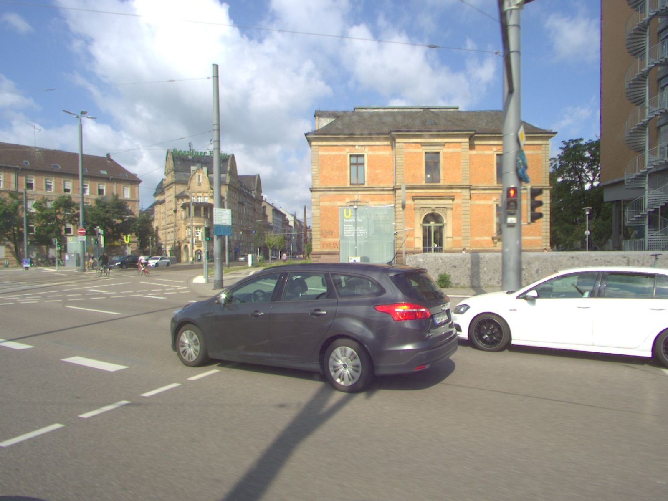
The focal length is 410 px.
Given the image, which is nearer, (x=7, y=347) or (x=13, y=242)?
(x=7, y=347)

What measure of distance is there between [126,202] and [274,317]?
86.8 meters

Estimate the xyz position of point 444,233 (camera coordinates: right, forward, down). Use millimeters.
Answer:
(9079, 33257, -1378)

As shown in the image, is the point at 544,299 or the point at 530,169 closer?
the point at 544,299

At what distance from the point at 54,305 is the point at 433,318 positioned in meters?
13.9

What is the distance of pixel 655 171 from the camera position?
1230 inches

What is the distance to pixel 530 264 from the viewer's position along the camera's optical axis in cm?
1649

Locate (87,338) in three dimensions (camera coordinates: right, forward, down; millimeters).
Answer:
(-4916, 8520, 1707)

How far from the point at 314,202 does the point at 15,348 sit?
2780 cm

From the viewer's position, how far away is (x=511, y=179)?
9.72 m

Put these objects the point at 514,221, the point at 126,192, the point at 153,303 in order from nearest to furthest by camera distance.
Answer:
the point at 514,221
the point at 153,303
the point at 126,192

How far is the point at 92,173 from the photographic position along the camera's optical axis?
7915cm

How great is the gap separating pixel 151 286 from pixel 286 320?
66.5 feet

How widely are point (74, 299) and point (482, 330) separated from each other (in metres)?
15.6

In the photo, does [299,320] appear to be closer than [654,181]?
Yes

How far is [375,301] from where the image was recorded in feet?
15.5

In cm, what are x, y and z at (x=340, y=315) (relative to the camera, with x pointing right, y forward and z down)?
(9, 481, 74)

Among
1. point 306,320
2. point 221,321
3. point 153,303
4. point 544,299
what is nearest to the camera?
point 306,320

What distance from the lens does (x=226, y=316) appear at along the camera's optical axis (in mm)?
5790

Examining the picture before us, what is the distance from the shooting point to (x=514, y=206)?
966 centimetres

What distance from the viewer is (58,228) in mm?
70358

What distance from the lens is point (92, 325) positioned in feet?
33.7

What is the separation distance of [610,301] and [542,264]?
11.5m
